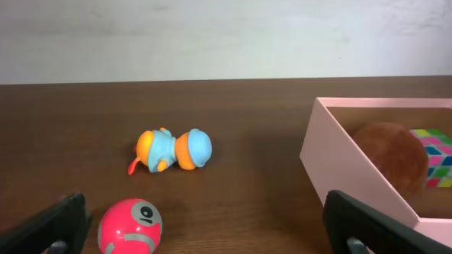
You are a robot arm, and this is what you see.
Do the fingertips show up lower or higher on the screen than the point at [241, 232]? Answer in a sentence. In the image, the fingertips appear higher than the point at [241, 232].
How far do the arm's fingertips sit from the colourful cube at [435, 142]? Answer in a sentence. The separation between the fingertips and the colourful cube at [435, 142] measures 37.7 cm.
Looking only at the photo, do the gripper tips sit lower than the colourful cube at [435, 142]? Yes.
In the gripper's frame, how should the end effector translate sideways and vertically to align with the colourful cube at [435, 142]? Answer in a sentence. To center the colourful cube at [435, 142] on the tool axis, the gripper moves 30.0 cm right and 10.0 cm down.
